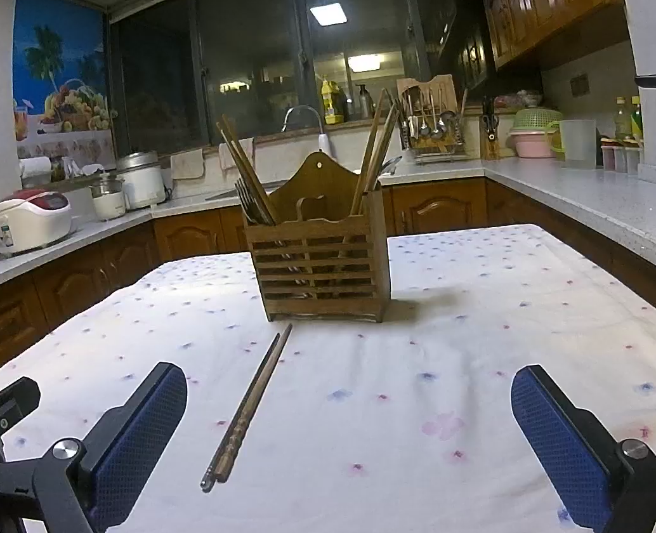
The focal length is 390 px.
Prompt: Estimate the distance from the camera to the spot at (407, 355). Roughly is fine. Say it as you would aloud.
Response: Thirty-three centimetres.

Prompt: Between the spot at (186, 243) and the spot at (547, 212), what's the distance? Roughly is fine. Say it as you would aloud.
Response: One hundred thirty-eight centimetres.

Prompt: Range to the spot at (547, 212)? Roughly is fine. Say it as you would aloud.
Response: Seventy-two centimetres.

